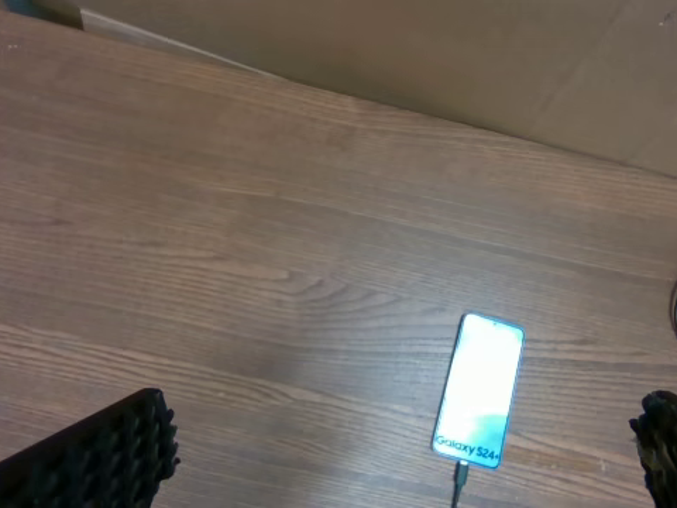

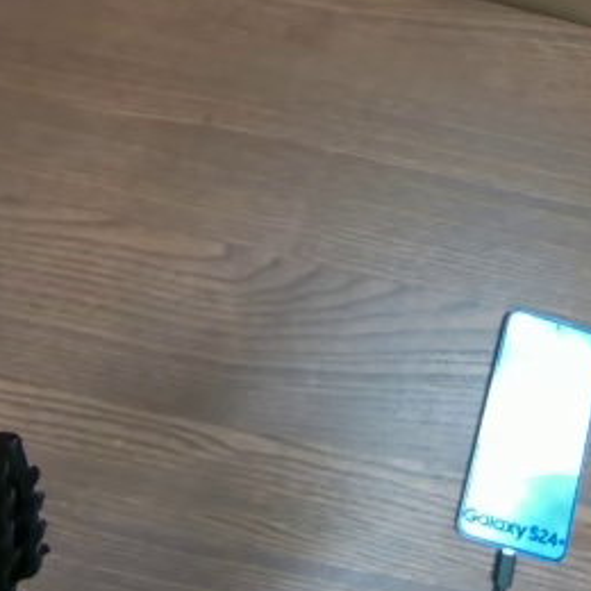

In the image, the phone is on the right.
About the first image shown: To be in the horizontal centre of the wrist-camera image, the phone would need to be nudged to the left.
